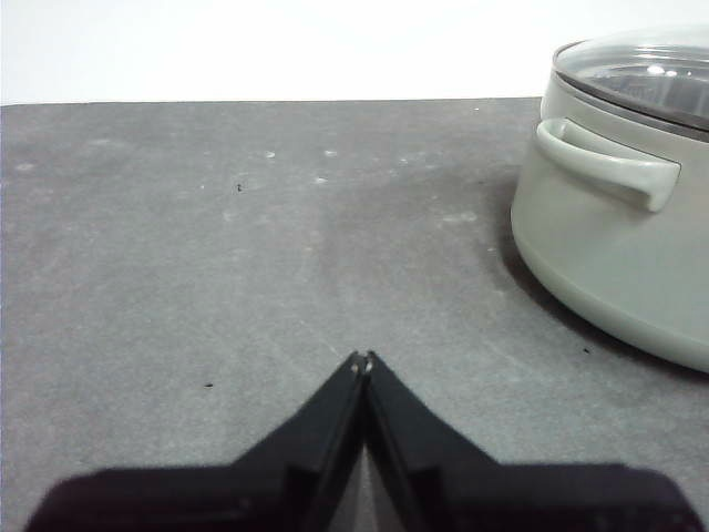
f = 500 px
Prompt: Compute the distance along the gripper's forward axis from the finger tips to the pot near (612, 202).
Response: 13.5 cm

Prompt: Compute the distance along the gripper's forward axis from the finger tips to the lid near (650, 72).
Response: 29.3 cm

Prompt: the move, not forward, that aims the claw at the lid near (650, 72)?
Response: right: 21.7 cm, up: 7.6 cm

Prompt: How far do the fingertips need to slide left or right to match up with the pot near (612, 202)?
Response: right: 12.6 cm

